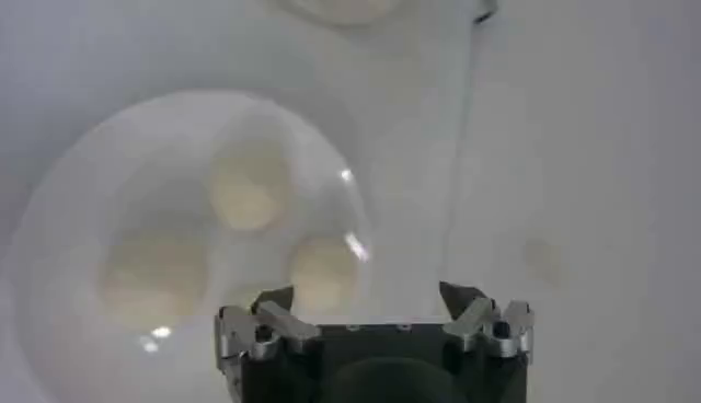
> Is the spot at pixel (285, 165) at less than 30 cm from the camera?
no
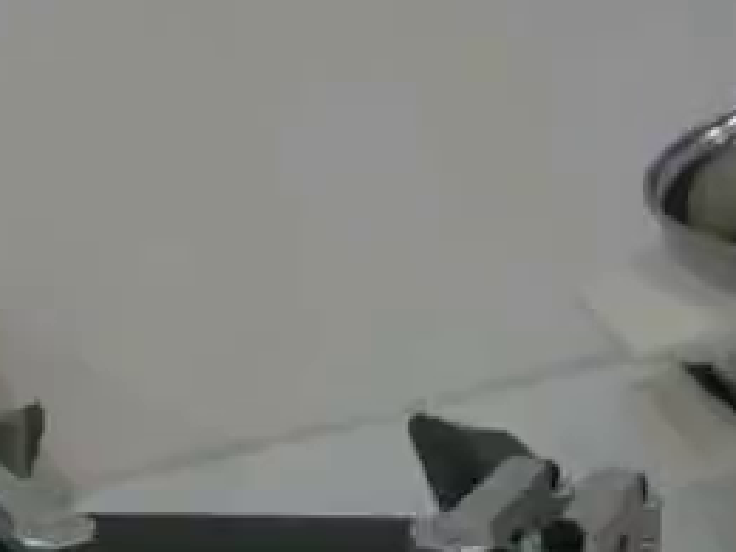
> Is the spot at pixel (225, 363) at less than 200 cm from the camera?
yes
